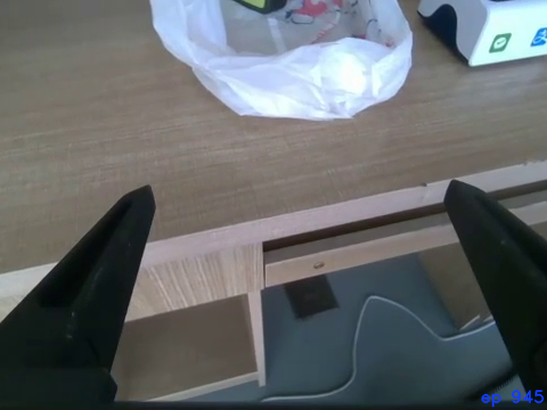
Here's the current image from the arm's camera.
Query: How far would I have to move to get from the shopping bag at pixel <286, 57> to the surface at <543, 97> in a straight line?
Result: 0.254 m
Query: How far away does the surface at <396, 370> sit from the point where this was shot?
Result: 0.881 m
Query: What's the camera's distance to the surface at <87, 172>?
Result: 0.277 m
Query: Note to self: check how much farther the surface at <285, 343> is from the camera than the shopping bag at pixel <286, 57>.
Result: 0.646 m
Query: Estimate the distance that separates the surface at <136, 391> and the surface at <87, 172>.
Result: 0.576 m
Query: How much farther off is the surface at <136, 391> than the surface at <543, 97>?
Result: 0.346 m
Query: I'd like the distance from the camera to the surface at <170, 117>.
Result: 0.316 m
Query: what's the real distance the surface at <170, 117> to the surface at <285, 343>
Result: 0.727 m
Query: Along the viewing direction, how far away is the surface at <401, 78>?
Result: 0.303 m
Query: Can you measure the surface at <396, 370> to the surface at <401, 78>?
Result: 0.784 m
